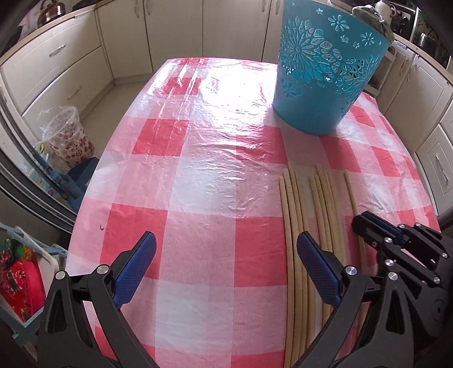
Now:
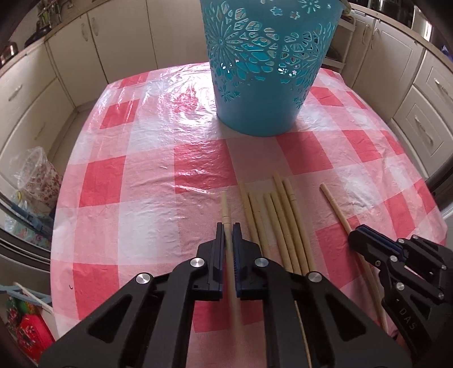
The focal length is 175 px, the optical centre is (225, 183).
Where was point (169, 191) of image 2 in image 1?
[230, 156]
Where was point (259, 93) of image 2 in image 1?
[317, 96]
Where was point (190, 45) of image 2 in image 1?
[238, 43]
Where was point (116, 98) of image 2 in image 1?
[177, 72]
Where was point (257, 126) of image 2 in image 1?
[308, 124]
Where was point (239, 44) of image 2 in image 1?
[312, 55]
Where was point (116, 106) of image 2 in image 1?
[178, 79]
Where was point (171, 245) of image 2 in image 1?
[228, 200]
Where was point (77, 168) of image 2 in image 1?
[134, 120]
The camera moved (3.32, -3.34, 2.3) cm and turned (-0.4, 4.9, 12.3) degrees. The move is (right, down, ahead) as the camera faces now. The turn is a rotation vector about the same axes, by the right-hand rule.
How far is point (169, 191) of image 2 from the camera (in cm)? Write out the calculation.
Same point in image 1: (230, 156)
Lens distortion: small
Corrected for the turn = (230, 156) rotated by (0.4, -4.9, -12.3) degrees = (209, 156)
Parallax in x = 209 - 169 = 40 px
Pixels from centre = 209 - 225 = -16 px
Depth = (focal length × move right - pixels from centre × move ahead) / parallax = (175 × 3.32 - (-16) × 2.3) / 40 = (581 - (-36.8)) / 40 = 617.8 / 40 = 15.4 cm
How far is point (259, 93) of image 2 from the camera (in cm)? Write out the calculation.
Same point in image 1: (317, 96)
Lens distortion: too large to triangulate
Depth by eye ≈ 13.2 cm
